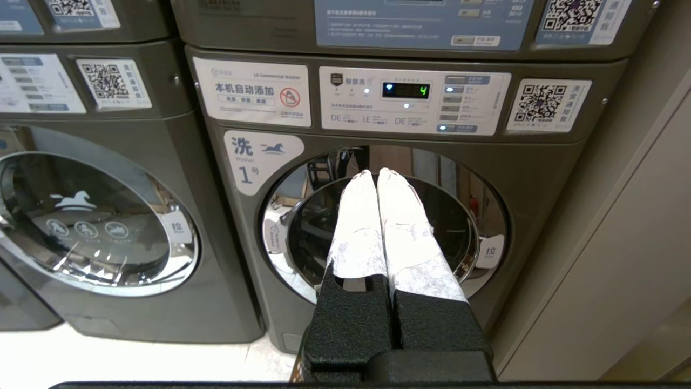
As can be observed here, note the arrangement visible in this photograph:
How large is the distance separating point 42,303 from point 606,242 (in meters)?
1.624

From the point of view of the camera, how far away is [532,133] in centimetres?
56.9

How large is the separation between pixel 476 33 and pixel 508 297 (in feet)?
2.448

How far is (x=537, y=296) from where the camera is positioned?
2.803 feet

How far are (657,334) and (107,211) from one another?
131.5 centimetres

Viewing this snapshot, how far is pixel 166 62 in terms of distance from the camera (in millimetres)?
592

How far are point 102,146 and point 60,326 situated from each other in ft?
3.177

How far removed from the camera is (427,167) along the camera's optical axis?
631 mm

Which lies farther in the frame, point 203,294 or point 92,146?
point 203,294

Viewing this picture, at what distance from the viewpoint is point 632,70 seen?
54.7 cm

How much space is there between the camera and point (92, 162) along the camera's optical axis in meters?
0.718

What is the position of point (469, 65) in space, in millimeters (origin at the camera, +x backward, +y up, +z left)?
(-500, 183, -173)

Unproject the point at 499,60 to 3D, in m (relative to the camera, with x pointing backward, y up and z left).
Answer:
(-0.494, 0.189, -0.213)

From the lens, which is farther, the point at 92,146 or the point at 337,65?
the point at 92,146

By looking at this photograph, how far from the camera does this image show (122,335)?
1179 millimetres

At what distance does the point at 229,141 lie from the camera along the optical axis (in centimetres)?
64.0

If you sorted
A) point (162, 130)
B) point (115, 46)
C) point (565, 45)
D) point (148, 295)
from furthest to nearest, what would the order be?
point (148, 295) > point (162, 130) > point (115, 46) > point (565, 45)
